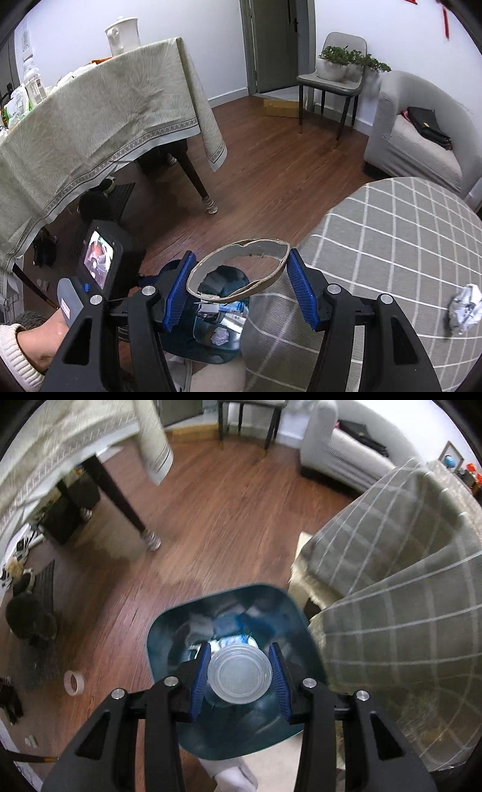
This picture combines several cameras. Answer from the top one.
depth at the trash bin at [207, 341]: 47.8 centimeters
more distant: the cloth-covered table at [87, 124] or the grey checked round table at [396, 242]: The cloth-covered table
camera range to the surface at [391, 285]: 11.7 centimeters
